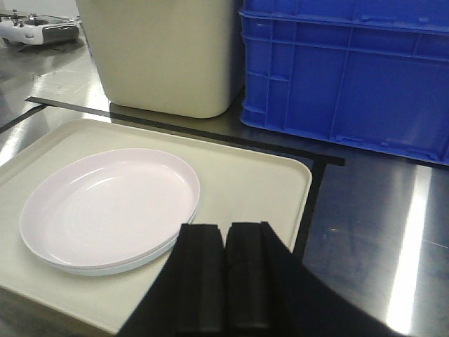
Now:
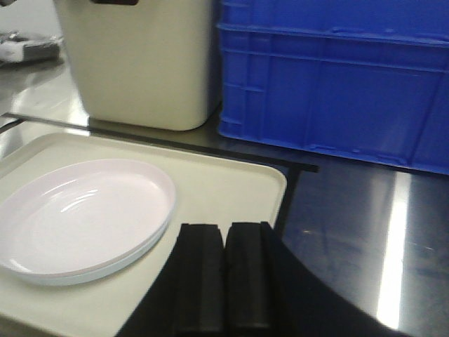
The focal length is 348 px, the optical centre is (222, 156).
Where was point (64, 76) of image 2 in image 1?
[83, 59]
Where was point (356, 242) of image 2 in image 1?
[383, 242]
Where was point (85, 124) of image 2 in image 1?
[108, 110]
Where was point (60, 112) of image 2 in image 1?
[82, 97]
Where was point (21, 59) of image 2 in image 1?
[41, 42]
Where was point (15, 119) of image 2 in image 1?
[38, 103]
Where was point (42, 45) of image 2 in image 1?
[61, 28]
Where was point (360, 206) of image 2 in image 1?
[387, 203]
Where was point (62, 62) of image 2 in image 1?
[81, 44]
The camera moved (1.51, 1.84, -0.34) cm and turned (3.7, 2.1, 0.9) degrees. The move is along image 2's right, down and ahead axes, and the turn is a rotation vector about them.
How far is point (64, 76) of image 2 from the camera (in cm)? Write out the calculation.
Same point in image 1: (83, 59)
Lens distortion: small
Without the rotation = (83, 59) rotated by (-3.7, -2.1, -0.9) degrees = (69, 84)
Parallax in y = 84 − 76 = 8 px, too small to triangulate
Depth ≈ 79.8 cm
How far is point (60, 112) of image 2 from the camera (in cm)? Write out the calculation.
Same point in image 1: (82, 97)
Lens distortion: small
Without the rotation = (82, 97) rotated by (-3.7, -2.1, -0.9) degrees = (67, 121)
Parallax in y = 121 − 112 = 9 px, too small to triangulate
Depth ≈ 63.5 cm
